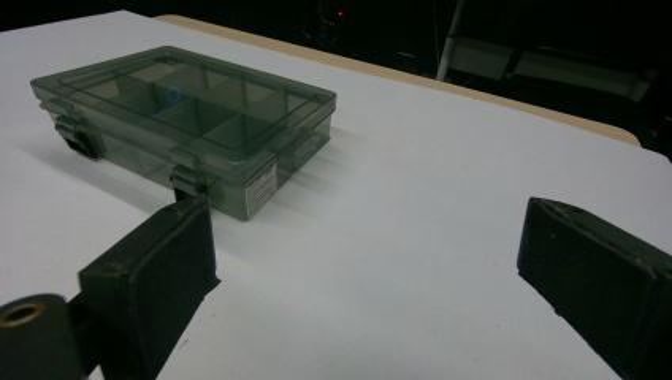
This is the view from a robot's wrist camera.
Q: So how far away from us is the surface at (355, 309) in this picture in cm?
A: 19.1 cm
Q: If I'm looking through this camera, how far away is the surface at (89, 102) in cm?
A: 24.2 cm
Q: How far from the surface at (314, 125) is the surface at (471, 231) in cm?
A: 14.1 cm
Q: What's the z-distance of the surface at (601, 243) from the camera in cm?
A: 6.9 cm
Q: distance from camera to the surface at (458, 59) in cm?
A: 157.9 cm
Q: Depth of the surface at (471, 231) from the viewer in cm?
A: 24.3 cm
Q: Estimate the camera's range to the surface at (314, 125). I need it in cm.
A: 27.2 cm
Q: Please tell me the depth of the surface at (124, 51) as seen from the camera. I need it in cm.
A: 45.2 cm
